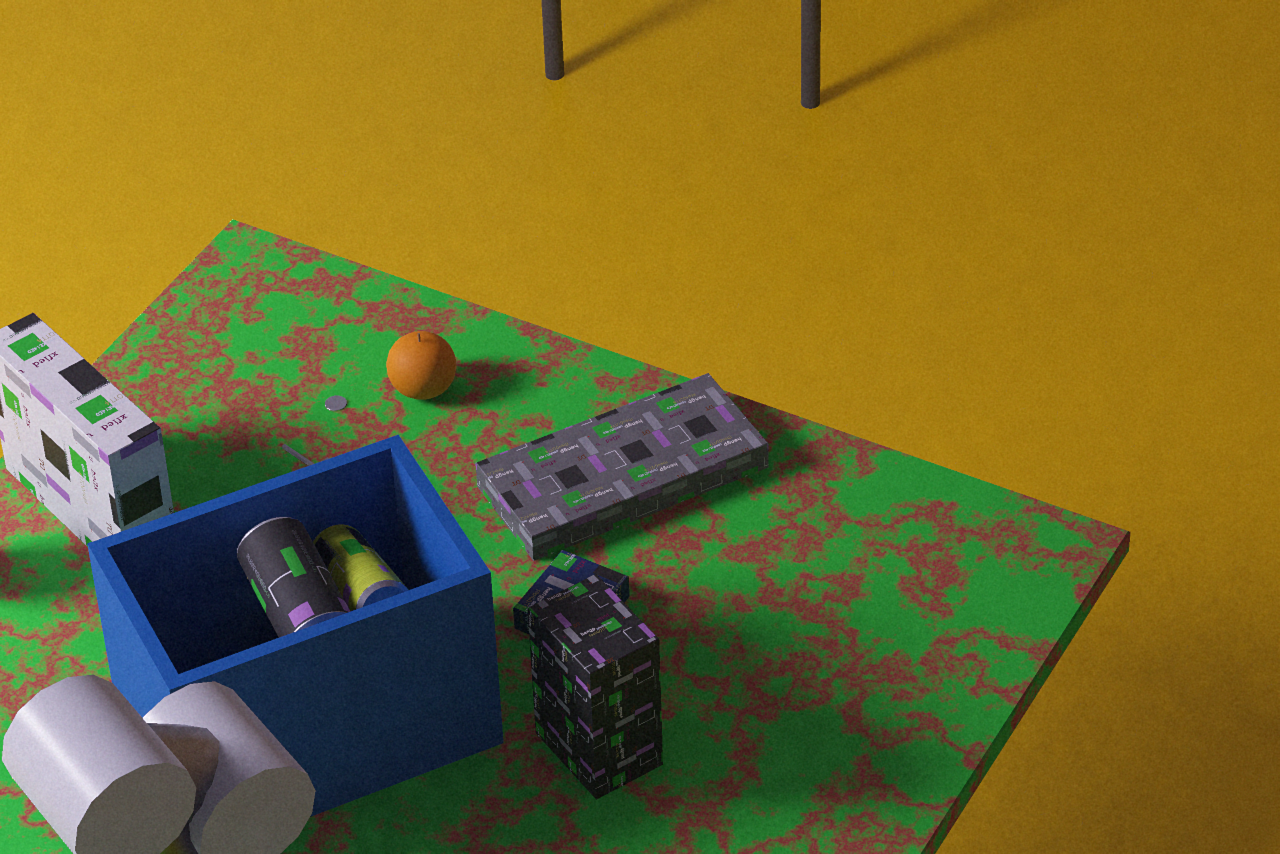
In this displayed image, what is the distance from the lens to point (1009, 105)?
539.3cm

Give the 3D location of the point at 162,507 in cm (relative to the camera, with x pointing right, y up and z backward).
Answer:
(-45.2, -7.6, -353.4)

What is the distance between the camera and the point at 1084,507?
4.778 metres

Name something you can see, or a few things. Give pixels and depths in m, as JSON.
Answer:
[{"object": "can", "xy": [356, 567], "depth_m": 3.319}, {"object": "coin", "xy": [335, 403], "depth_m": 3.746}]

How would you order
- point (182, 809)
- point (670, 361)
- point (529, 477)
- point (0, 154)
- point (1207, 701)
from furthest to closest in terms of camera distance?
1. point (0, 154)
2. point (670, 361)
3. point (1207, 701)
4. point (529, 477)
5. point (182, 809)

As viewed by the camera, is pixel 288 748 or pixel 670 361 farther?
pixel 670 361

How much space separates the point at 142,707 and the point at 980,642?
2.556 ft

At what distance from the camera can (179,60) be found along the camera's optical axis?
552.2cm

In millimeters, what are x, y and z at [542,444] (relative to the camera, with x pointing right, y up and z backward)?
(-95, -17, -3648)

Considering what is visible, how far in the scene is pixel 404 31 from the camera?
18.243ft

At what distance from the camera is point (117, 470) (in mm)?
3466

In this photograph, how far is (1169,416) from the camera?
16.075 feet

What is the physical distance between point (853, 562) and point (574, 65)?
2056mm

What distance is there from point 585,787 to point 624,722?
0.291 feet

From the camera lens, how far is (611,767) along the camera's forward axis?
10.947 feet

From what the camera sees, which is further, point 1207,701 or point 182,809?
point 1207,701

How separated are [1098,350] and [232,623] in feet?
6.172

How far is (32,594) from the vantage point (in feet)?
11.685
